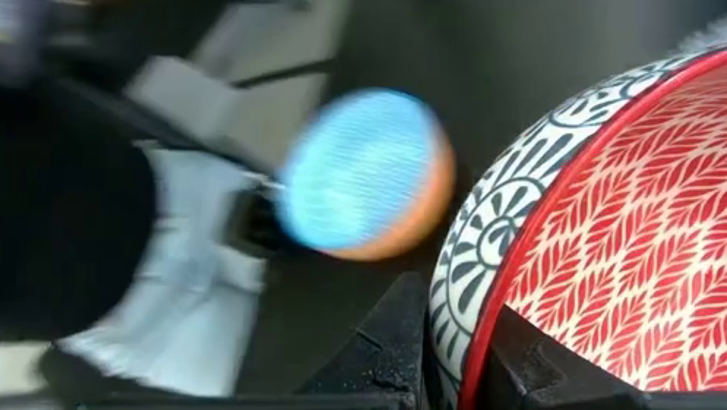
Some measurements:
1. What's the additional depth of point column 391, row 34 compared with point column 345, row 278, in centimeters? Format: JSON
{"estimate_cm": 10.7}
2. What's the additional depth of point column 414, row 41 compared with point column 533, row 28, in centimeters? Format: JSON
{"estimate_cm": 7.2}
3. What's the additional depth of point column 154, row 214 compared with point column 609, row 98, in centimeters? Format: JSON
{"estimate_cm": 60.5}
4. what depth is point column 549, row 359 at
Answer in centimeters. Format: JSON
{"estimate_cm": 6.4}
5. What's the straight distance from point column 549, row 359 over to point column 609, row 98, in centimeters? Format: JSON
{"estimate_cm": 4.8}
